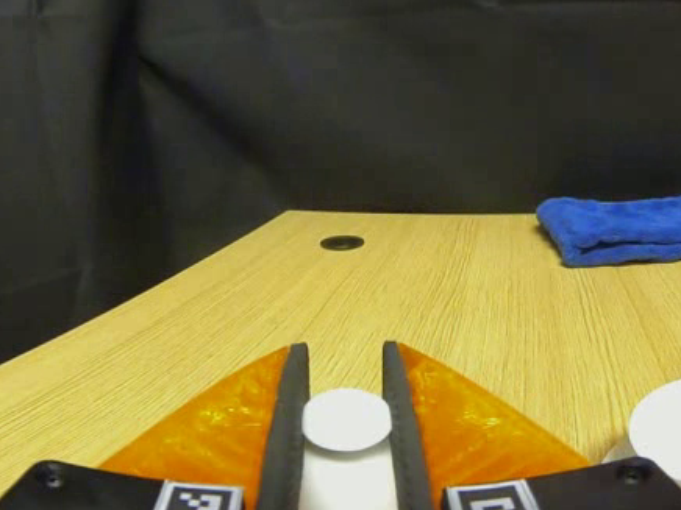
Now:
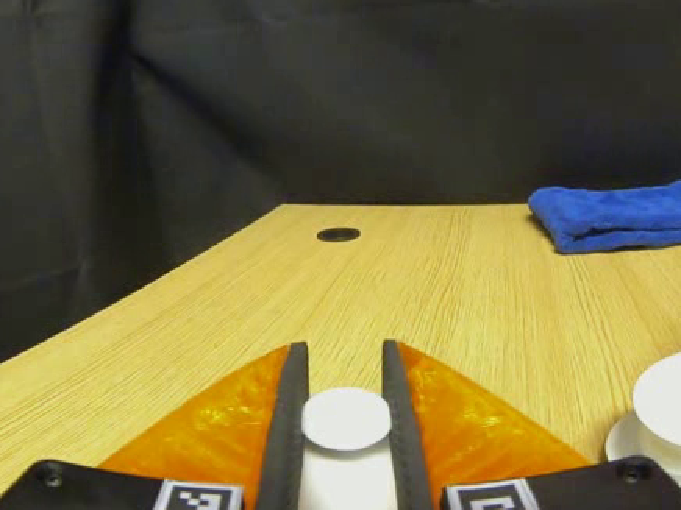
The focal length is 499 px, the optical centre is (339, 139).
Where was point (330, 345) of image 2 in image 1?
[331, 349]
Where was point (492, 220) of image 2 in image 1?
[499, 231]
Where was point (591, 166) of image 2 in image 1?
[600, 175]
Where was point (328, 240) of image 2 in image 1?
[332, 249]
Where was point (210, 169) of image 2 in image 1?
[215, 174]
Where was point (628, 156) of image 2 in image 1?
[639, 166]
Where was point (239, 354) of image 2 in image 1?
[240, 358]
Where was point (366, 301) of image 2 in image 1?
[367, 312]
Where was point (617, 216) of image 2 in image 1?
[626, 228]
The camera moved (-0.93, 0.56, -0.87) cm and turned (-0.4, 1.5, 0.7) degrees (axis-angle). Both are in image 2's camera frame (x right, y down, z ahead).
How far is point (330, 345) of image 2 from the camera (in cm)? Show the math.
In image 1: (331, 349)
Lens distortion: too large to triangulate
Depth by eye: about 36.5 cm
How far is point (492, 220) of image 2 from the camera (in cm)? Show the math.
In image 1: (499, 231)
Lens distortion: too large to triangulate
Depth by eye: about 67.3 cm
